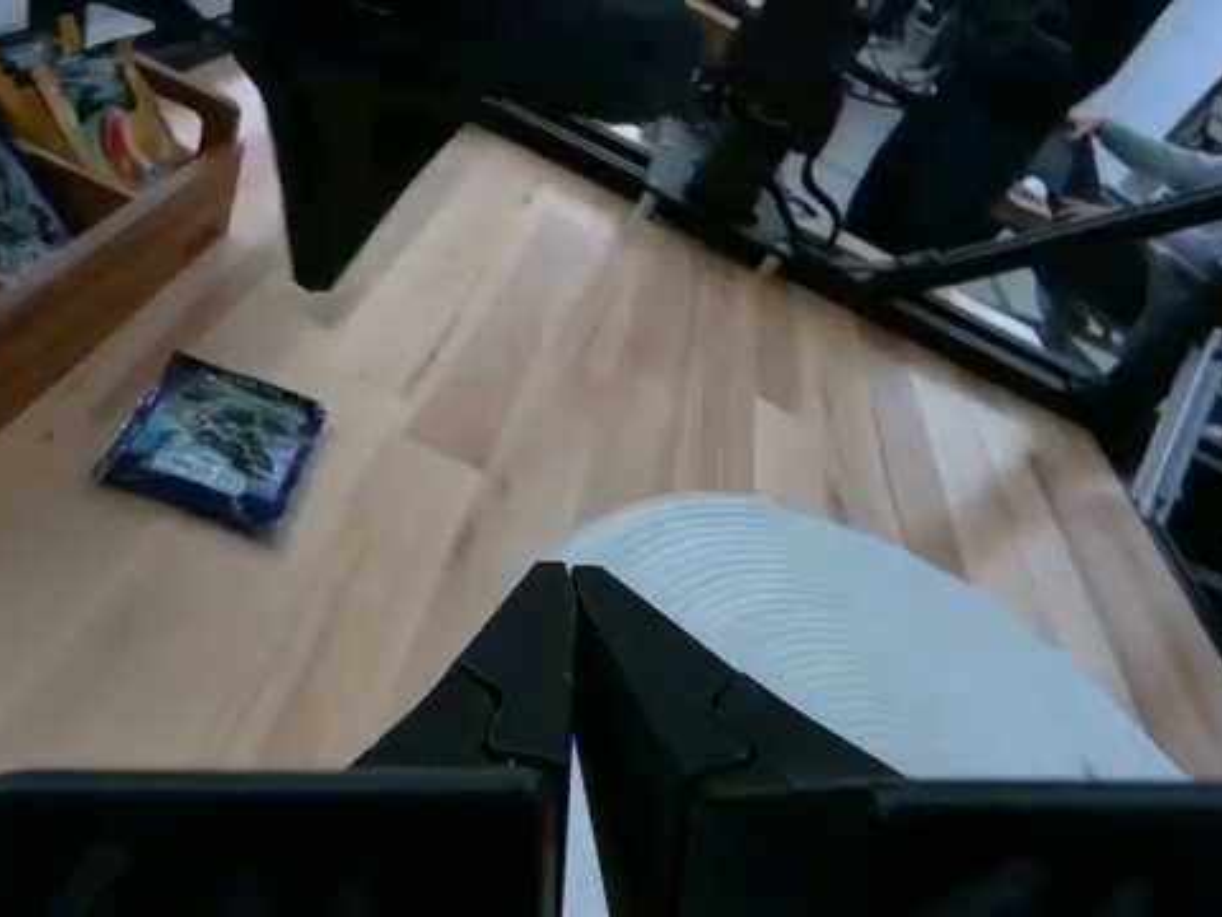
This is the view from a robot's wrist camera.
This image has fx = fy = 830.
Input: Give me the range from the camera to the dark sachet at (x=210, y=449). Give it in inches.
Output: 12 in
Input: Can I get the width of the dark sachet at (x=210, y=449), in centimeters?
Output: 6 cm
